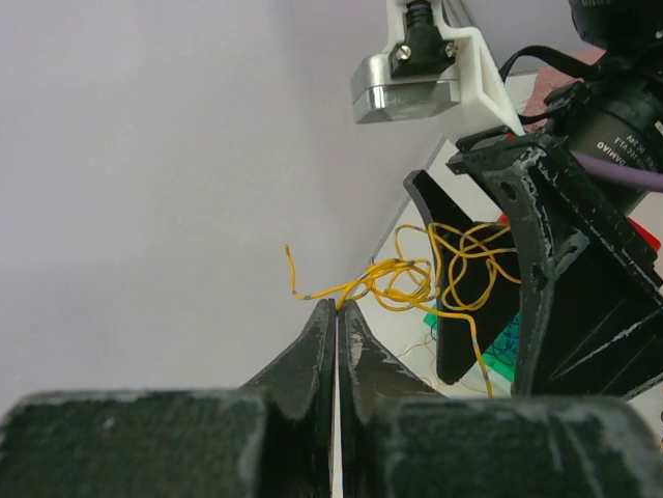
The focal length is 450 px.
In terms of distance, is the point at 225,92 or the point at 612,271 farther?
the point at 225,92

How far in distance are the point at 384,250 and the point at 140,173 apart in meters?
0.457

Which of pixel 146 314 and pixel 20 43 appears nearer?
pixel 20 43

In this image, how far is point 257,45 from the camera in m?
0.706

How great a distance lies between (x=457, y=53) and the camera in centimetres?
17.9

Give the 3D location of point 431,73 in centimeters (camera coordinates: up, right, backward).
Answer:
(7.1, 4.1, -18.0)

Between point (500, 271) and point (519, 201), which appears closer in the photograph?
point (519, 201)

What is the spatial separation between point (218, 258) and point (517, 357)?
1.990ft

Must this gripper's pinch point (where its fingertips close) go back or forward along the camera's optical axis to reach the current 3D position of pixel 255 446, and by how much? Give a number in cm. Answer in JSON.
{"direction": "back", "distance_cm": 11.7}

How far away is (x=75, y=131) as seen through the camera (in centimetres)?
58.9

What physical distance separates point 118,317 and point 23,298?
4.64 inches

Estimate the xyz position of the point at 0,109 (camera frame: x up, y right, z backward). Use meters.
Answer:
(0.167, -0.396, -0.543)

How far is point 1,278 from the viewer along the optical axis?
565 mm

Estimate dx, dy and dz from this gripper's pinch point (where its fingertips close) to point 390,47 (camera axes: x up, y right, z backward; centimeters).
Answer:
(10.0, 2.1, -2.8)

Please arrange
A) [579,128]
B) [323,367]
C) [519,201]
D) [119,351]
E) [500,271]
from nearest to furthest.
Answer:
[323,367]
[519,201]
[579,128]
[500,271]
[119,351]

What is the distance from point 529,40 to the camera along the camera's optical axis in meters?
0.902

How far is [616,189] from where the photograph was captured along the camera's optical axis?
0.181 m

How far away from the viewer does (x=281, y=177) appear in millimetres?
763

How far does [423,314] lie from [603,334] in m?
0.564

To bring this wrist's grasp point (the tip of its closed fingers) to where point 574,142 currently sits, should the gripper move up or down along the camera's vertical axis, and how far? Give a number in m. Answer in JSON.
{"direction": "up", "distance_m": 0.065}

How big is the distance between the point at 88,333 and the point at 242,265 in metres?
0.243

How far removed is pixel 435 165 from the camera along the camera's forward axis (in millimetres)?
915

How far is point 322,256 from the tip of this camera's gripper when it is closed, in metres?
0.687

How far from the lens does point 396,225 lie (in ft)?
2.925

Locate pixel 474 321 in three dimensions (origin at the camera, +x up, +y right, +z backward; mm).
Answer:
(-40, 80, -248)

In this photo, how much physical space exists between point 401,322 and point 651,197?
0.398m

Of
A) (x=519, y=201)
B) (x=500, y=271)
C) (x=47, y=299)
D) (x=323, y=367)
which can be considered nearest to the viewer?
(x=323, y=367)
